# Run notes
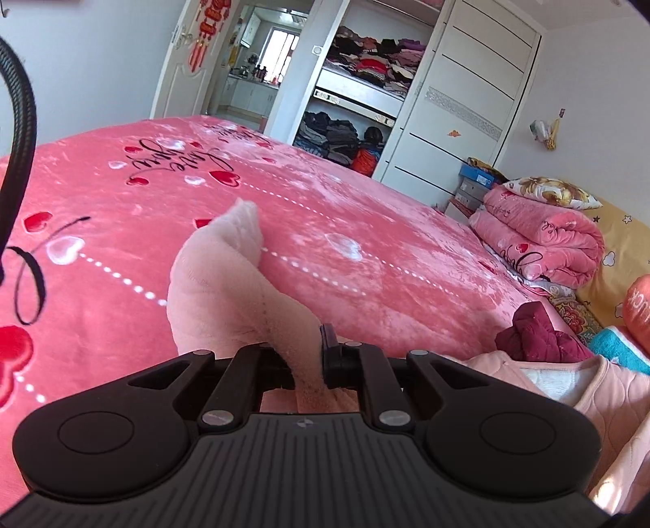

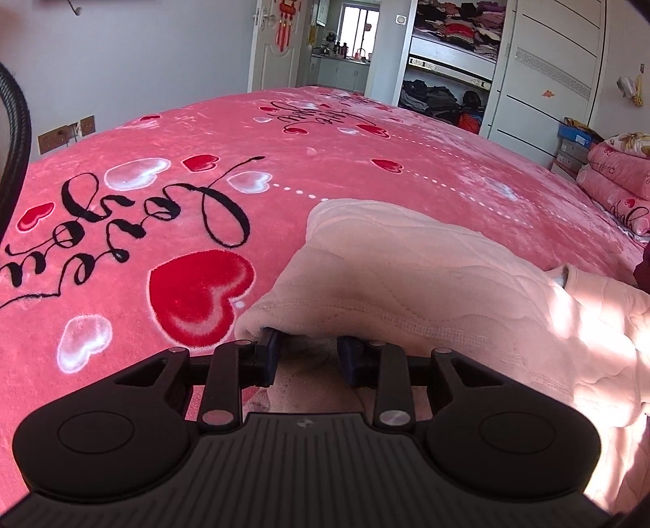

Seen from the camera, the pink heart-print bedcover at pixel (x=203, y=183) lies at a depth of 0.31 m.
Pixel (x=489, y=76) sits 1.64 m from the camera.
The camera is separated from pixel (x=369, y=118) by 0.74 m.
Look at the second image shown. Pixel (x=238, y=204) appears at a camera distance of 0.29 m.
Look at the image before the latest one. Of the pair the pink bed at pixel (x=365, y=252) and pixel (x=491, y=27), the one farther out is pixel (x=491, y=27).
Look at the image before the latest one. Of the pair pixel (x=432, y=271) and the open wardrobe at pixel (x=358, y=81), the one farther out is the open wardrobe at pixel (x=358, y=81).
